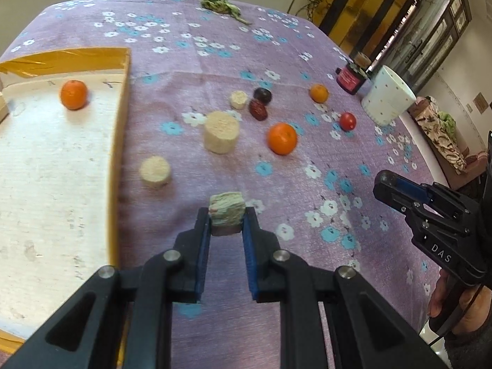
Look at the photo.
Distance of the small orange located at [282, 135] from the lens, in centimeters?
22.6 cm

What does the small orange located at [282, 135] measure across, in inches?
1.4 in

